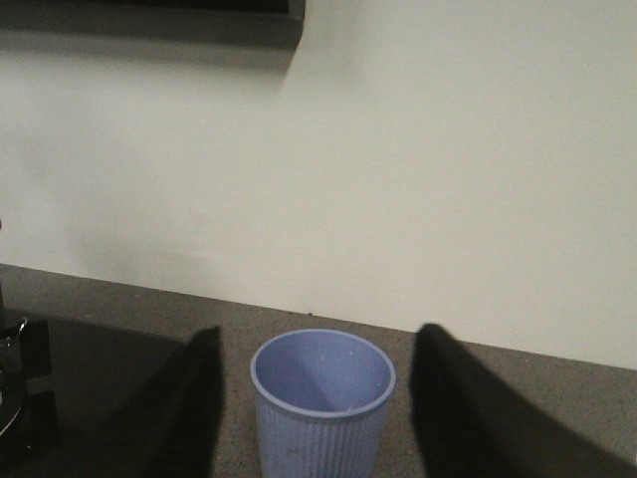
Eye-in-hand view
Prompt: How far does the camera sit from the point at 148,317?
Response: The estimated depth of the point at 148,317 from the camera is 0.523 meters.

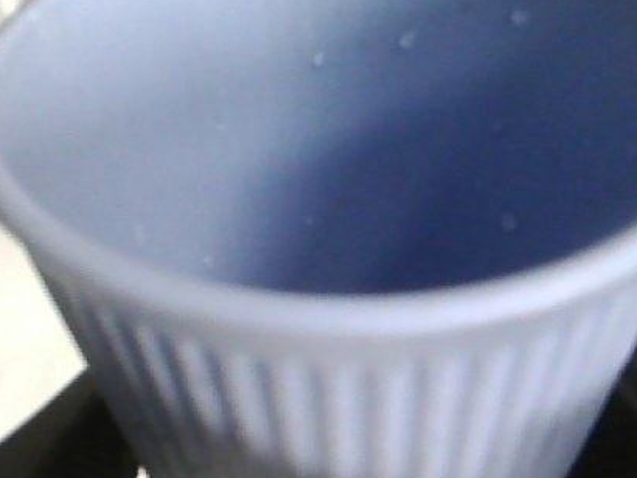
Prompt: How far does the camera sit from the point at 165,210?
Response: The estimated depth of the point at 165,210 from the camera is 0.113 meters.

